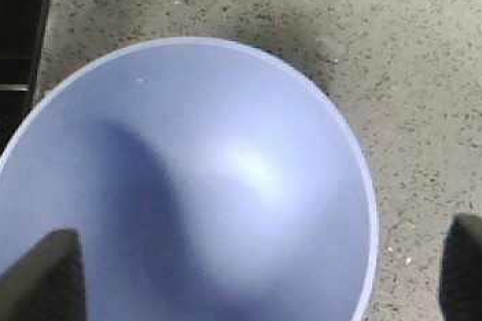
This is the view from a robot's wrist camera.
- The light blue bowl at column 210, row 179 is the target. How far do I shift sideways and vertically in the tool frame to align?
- 2.4 centimeters left and 7.9 centimeters down
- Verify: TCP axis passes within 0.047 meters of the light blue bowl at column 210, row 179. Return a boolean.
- false
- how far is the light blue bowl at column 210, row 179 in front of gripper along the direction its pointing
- approx. 18.1 centimeters
